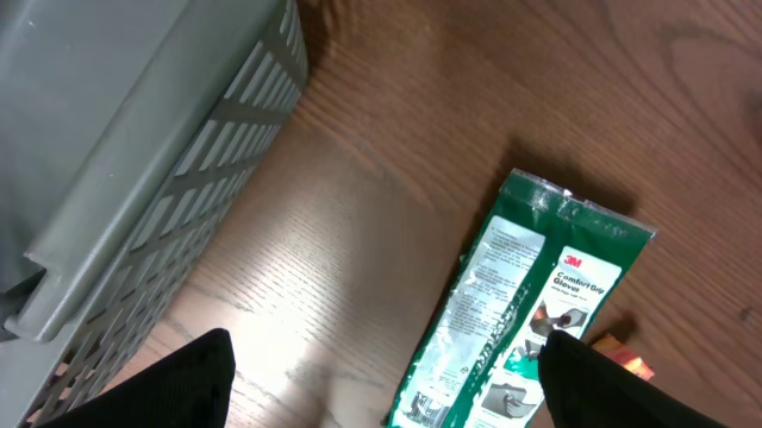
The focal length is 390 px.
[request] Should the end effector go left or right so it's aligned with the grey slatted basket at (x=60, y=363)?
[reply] left
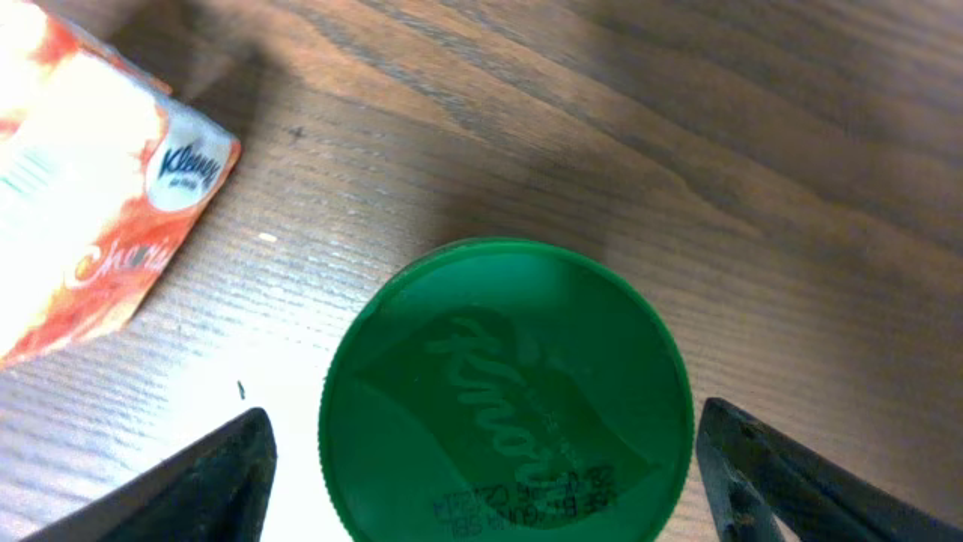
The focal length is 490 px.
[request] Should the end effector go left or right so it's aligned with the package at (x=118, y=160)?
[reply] left
